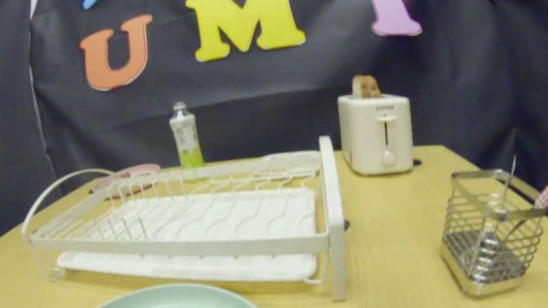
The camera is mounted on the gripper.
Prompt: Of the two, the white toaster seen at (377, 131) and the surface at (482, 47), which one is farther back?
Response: surface at (482, 47)

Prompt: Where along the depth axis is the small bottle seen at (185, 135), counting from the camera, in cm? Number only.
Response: 66.2

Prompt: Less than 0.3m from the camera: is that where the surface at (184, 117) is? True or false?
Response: False

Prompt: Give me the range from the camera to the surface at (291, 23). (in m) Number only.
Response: 0.834

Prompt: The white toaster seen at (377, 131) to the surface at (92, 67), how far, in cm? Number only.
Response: 99.1

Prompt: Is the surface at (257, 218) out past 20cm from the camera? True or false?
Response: True

